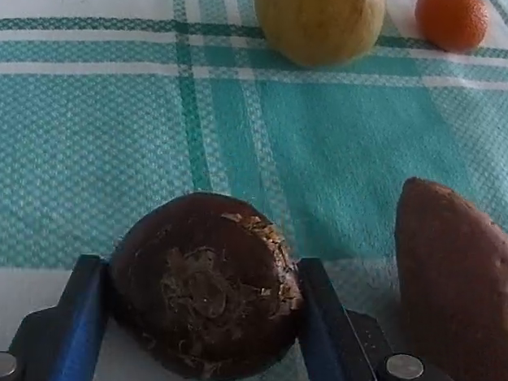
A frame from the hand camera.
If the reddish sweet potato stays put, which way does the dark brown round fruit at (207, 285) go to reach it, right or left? right
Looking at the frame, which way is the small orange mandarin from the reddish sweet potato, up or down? up
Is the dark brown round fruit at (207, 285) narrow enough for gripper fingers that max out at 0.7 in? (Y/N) N
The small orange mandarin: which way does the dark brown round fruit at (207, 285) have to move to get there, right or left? right
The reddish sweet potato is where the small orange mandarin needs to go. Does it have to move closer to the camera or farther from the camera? closer
